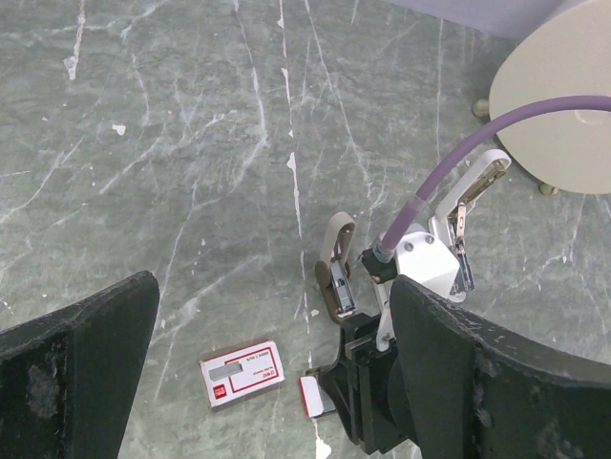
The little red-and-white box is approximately 1.5 inches in width.
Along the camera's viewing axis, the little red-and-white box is 13.9 inches out.
